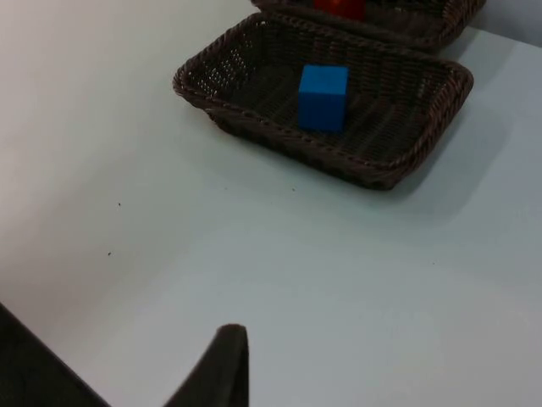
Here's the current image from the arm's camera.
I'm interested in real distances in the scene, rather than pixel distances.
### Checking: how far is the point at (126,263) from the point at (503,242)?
35.1 cm

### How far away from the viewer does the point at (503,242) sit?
47.8 cm

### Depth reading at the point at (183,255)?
49.2 cm

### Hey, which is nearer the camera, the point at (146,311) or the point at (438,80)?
the point at (146,311)

